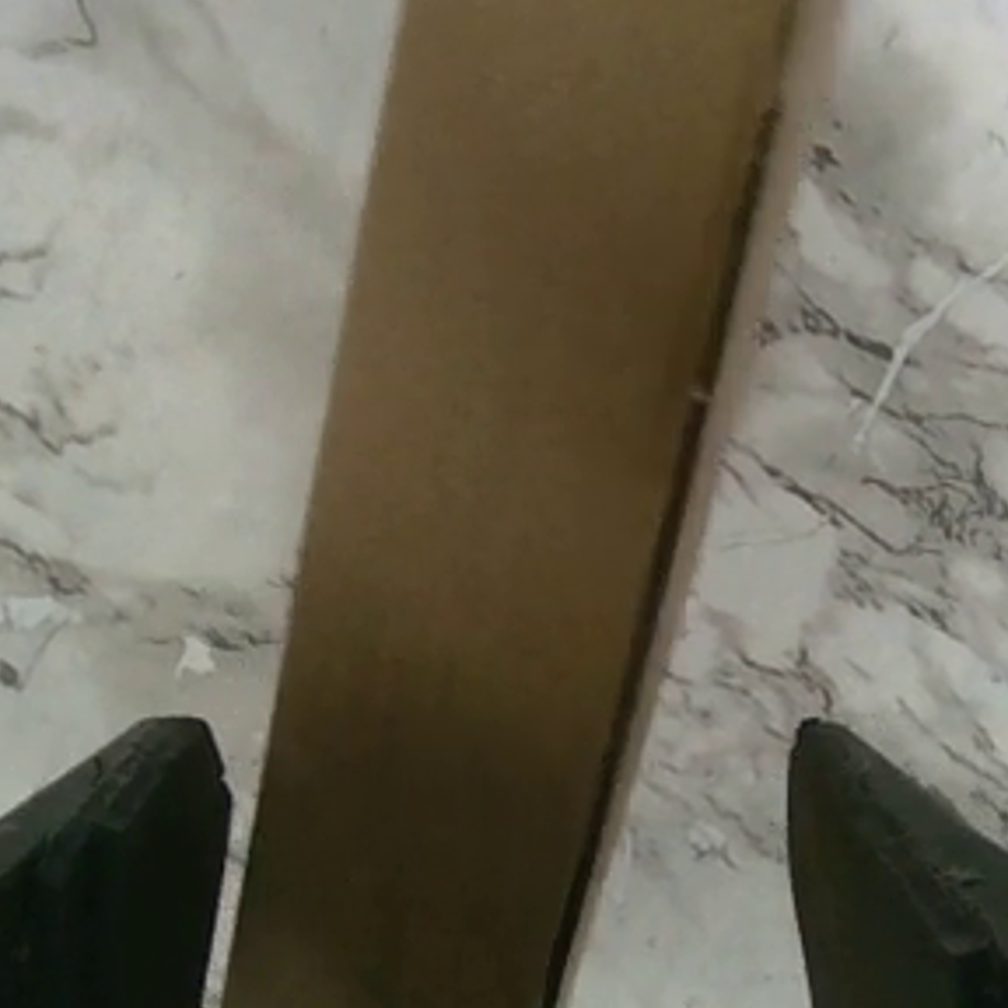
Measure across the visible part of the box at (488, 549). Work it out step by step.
Real size ~ 3.1 cm
Edge pixels: (309, 514), (680, 588)
Size in pixels = sqrt((680 - 309)**2 + (588 - 514)**2) = 378 px
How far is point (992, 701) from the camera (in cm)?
27.5
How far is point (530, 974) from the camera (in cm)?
13.7
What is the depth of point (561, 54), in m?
0.109
